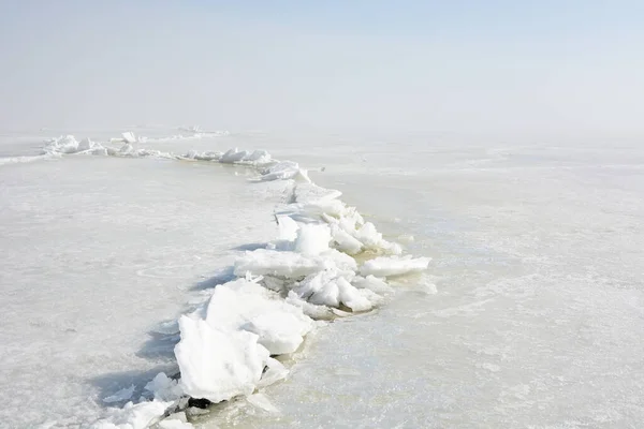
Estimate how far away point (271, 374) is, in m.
2.898
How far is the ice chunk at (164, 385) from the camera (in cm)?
260.0
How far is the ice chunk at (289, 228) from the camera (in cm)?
581.4
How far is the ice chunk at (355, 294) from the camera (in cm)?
401.2
